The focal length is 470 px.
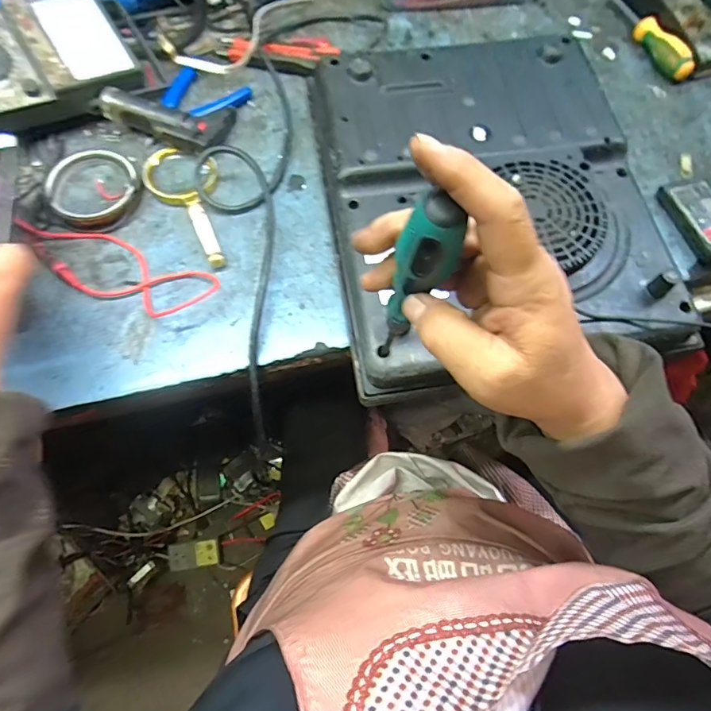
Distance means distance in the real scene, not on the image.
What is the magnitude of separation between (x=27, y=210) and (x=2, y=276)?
189 millimetres

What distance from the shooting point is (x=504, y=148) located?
439 millimetres

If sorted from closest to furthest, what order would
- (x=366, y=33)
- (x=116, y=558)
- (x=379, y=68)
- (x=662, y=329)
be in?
(x=662, y=329) → (x=379, y=68) → (x=366, y=33) → (x=116, y=558)

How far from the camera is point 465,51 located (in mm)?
486

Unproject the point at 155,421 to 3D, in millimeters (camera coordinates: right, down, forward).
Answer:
(-469, 158, 1102)

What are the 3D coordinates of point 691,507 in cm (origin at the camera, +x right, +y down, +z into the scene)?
(19.8, 9.0, 26.8)

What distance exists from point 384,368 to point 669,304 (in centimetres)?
24.5

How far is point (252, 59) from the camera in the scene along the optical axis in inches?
21.47

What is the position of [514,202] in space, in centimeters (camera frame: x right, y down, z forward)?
(6.6, -6.3, 19.7)

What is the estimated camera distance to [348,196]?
0.43m

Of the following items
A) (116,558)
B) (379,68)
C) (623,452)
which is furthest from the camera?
(116,558)

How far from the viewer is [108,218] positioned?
1.531 ft

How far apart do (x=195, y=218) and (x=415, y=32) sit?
0.37m

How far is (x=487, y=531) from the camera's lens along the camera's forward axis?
14.40 inches

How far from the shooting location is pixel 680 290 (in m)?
0.38

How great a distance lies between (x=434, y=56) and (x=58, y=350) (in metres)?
0.45

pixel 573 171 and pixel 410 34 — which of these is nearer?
pixel 573 171

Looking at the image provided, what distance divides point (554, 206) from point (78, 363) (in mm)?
433

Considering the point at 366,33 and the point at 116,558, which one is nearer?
the point at 366,33

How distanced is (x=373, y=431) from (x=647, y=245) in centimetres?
80.2

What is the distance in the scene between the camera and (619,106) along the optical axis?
0.55 metres

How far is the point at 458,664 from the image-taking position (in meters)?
0.22

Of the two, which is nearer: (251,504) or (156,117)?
(156,117)
